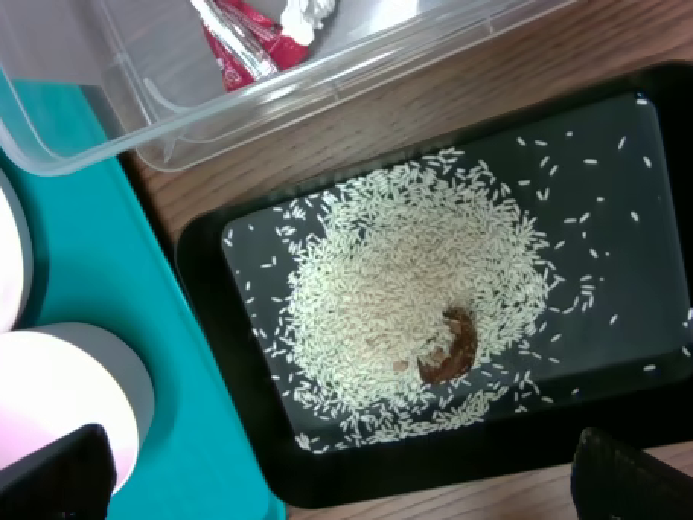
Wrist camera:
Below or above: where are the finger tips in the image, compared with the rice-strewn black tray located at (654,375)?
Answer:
Below.
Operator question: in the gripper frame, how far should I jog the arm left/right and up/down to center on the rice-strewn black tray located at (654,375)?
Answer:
Right 183 mm, then down 103 mm.
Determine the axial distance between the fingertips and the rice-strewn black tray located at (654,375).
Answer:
165 mm.
